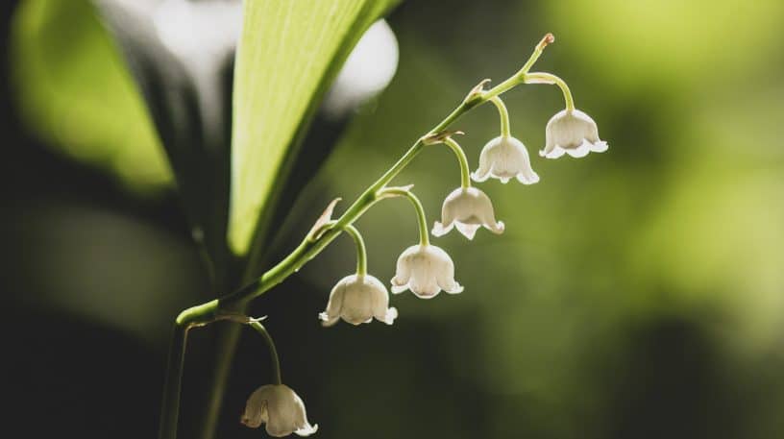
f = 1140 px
At what distance from the camera does the white bell-shaped flower at (358, 302) appear? I'd estimate 114 mm.
